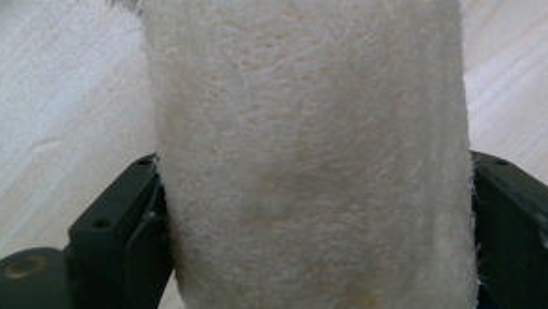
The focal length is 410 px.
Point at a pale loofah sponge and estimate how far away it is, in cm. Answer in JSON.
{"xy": [311, 160], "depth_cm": 6.4}
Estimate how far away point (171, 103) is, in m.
0.069
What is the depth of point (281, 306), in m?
0.070
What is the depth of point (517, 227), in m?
0.074
